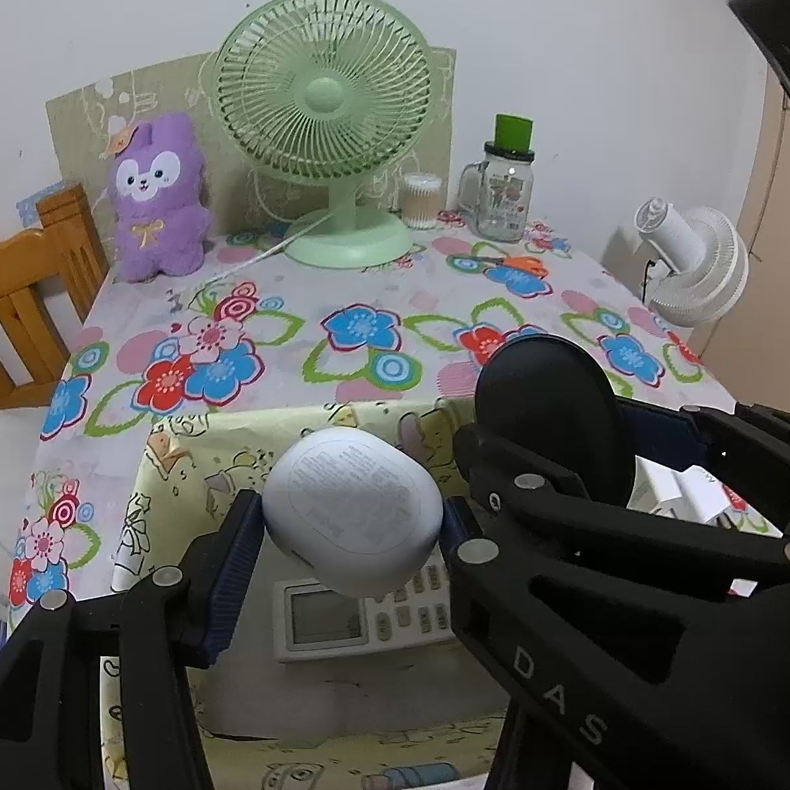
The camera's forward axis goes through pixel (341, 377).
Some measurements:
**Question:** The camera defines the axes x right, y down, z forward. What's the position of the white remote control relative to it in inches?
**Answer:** (0.3, 4.0, 6.7)

